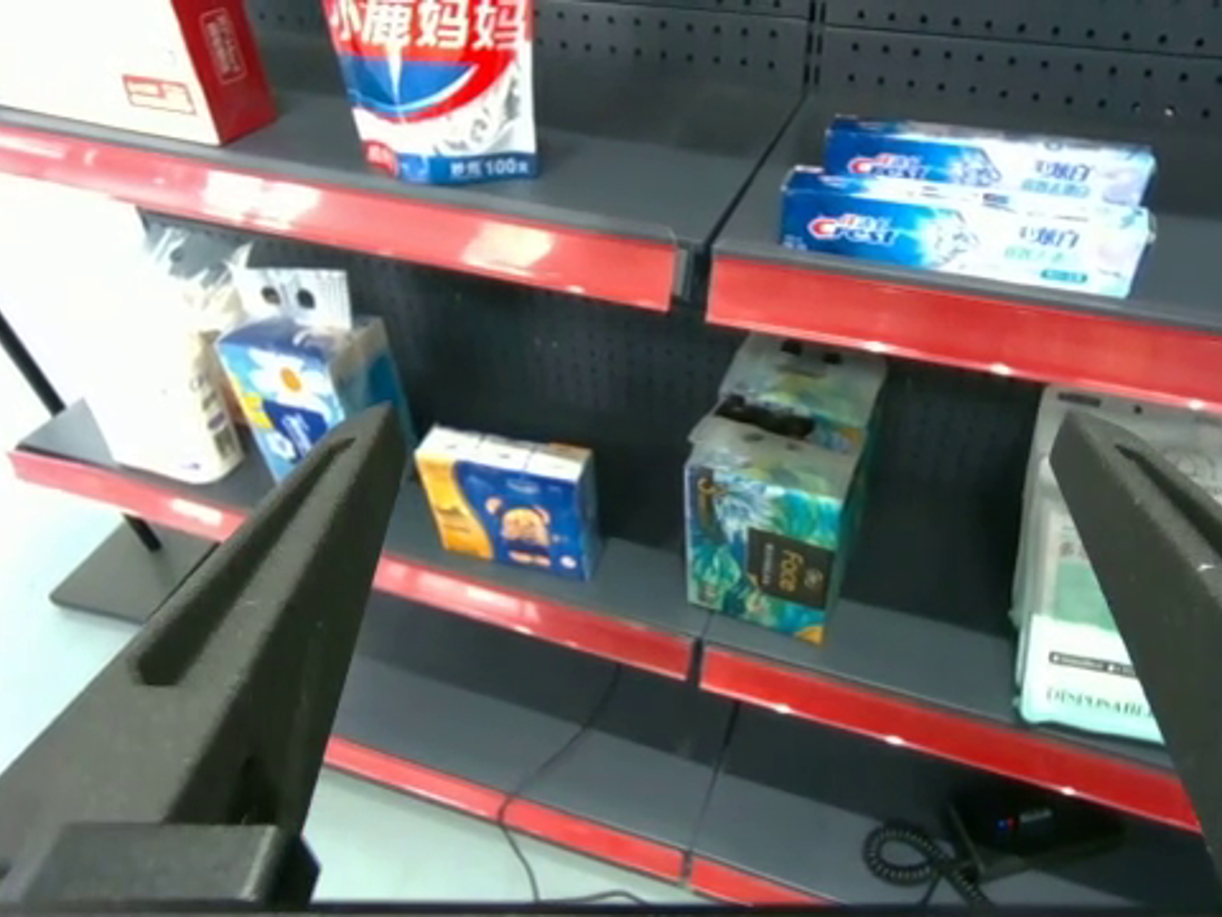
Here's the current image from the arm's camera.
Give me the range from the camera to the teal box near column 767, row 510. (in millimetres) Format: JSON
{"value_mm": 669}
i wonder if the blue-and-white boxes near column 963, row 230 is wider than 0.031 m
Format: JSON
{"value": true}
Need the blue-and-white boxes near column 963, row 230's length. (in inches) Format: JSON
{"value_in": 7.7}
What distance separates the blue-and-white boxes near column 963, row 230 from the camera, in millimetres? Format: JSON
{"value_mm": 466}
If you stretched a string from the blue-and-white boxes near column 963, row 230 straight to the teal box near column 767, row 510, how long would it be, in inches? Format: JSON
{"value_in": 10.9}
